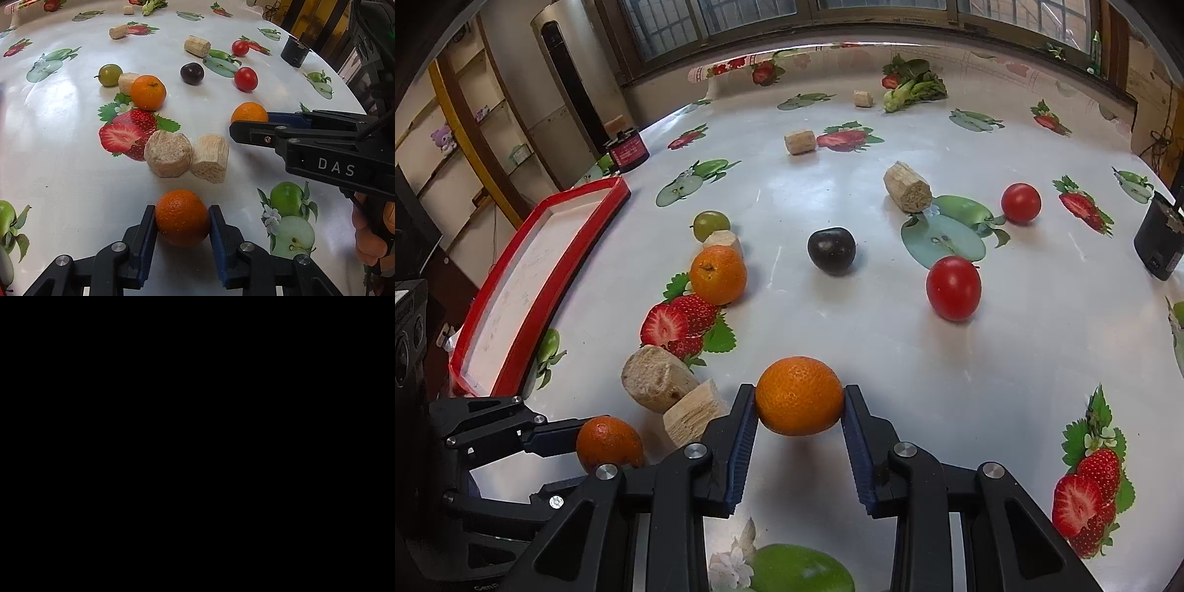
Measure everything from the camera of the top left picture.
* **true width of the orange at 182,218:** 3.0 cm
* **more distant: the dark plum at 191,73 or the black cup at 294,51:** The black cup
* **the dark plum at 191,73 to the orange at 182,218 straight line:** 17.1 cm
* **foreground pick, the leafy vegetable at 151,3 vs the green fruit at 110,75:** The green fruit
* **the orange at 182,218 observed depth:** 9.9 cm
